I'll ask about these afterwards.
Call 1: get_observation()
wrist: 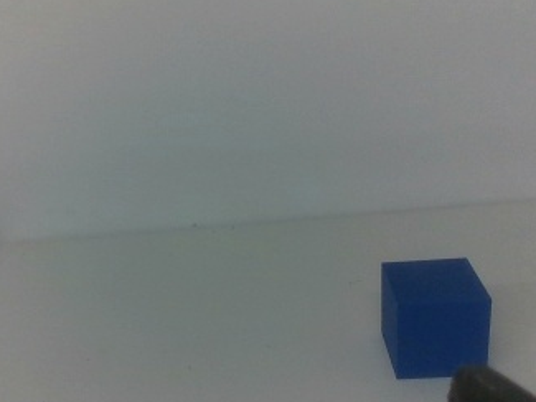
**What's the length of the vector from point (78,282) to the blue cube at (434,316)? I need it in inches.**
11 inches

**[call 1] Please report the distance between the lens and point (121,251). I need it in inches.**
24 inches

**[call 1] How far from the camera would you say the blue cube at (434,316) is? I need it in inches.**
16 inches

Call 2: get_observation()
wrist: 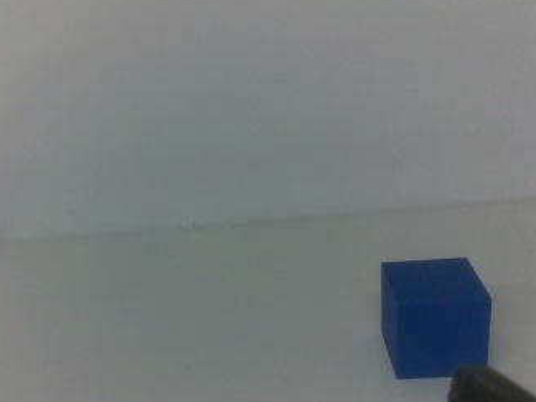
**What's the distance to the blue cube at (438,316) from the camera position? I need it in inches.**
16 inches

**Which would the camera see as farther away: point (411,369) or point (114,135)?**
point (114,135)

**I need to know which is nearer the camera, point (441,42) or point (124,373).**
point (124,373)

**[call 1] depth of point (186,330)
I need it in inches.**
19 inches

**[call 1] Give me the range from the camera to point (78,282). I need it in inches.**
22 inches

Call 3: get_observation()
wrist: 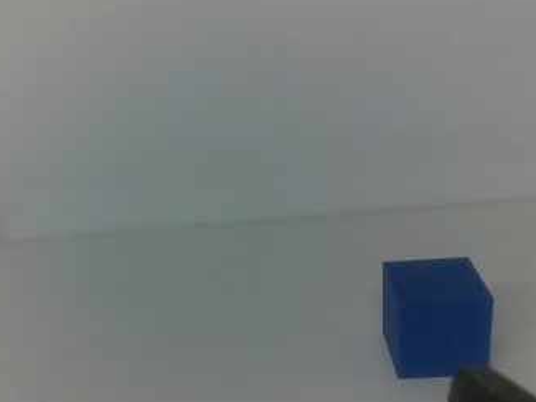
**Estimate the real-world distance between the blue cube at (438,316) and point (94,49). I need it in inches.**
13 inches

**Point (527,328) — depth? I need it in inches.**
19 inches

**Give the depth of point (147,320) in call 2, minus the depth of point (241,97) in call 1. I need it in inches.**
-4 inches

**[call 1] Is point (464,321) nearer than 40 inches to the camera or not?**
yes

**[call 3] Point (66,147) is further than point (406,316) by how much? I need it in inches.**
8 inches

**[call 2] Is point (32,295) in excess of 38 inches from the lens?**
no

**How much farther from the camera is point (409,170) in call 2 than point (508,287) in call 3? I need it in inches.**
5 inches

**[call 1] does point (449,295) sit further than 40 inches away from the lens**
no

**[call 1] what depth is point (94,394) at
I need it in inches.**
17 inches

